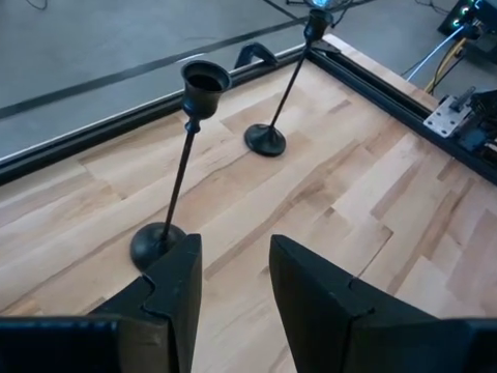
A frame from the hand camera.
What's the forward offset of the black stemmed holder at <207, 79> from the fingertips along the tool axis? Use meters. Roughly is fine. Tell me briefly.
=> Approx. 0.13 m.
Please report the distance between the fingertips and the dark round holder at <264, 139>. Use meters. Roughly is fine. Tell me briefly.
=> 0.44 m away.
The black stemmed holder at <207, 79> is the target. How far do I shift sideways and vertically to align? Use meters. Roughly is fine. Answer in a sentence.
=> Translate 0.01 m left and 0.05 m up.
